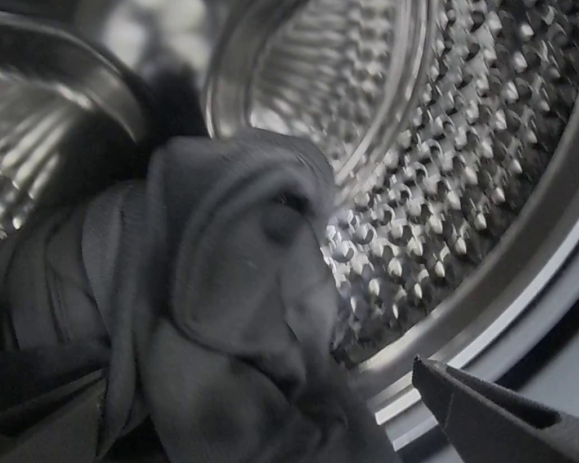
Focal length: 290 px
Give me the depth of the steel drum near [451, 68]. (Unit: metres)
It's about 0.246 metres away.
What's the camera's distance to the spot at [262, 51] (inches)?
7.7 inches.
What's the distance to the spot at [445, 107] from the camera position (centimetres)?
It's about 26.1 centimetres away.
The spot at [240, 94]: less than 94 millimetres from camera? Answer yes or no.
No
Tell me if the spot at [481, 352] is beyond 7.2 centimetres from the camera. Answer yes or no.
Yes
